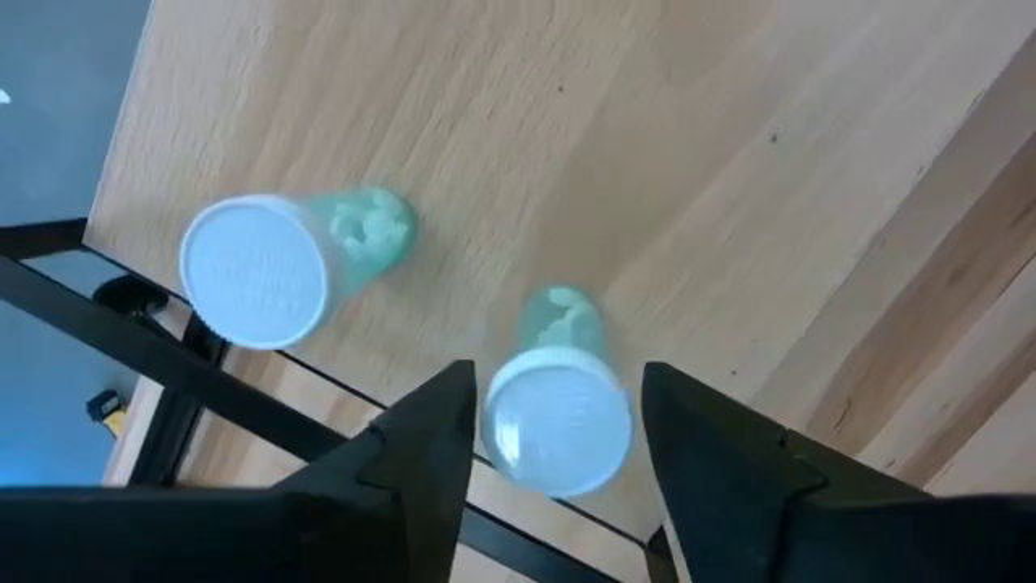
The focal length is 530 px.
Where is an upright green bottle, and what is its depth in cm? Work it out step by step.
Position in the image: (559, 412)
Opposite edges: (482, 417), (616, 374)
Apparent size = sqrt((616 - 482)^2 + (417 - 374)^2) = 141 px
True size: about 2.5 cm
Distance from the camera = focal length * true size / apparent size = 530 * 2.5 / 141 = 9.4 cm
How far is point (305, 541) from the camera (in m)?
0.035
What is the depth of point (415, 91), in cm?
13.5
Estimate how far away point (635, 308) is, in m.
0.143
